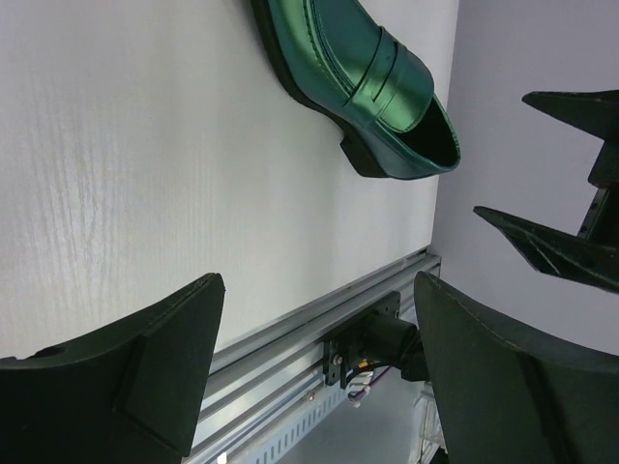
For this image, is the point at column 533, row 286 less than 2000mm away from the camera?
yes
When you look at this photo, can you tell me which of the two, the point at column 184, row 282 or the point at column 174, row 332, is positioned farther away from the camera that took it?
point at column 184, row 282
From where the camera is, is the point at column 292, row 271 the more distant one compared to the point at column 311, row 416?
no
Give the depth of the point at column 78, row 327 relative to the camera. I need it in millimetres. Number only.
217
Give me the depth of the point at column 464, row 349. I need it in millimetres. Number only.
95
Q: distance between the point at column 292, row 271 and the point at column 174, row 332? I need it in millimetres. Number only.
275
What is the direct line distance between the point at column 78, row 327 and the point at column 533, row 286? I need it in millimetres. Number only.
705
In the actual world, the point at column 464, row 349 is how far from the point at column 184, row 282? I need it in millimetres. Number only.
221
